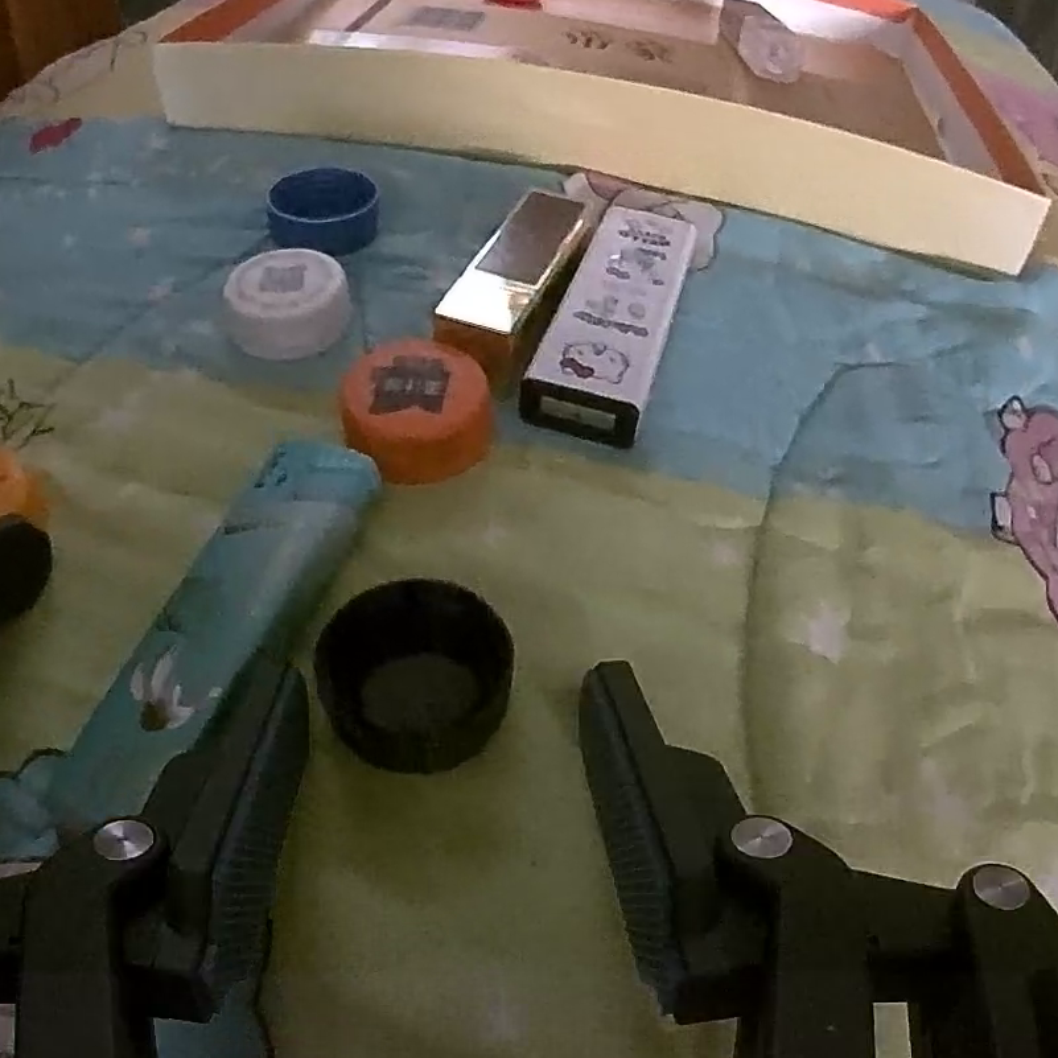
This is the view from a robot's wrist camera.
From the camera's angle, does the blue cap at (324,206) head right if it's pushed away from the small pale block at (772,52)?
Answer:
No.
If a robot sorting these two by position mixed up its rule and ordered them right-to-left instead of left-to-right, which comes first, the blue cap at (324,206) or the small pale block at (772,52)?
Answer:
The small pale block.
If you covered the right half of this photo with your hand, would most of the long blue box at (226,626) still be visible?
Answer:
Yes.
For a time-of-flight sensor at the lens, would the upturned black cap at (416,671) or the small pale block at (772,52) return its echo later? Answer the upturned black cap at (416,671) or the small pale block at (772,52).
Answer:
The small pale block.
